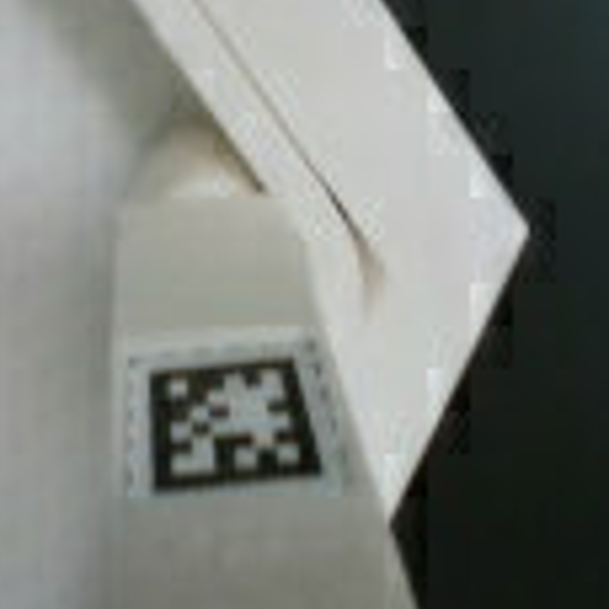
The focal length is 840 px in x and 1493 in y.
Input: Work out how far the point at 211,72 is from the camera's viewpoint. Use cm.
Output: 15.3 centimetres
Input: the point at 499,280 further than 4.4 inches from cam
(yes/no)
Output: yes
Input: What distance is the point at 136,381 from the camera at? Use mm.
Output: 102 millimetres
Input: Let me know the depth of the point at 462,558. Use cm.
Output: 21.6 centimetres
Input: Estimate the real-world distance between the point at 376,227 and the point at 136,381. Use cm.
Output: 7.3 centimetres
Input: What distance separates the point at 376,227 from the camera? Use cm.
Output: 16.5 centimetres
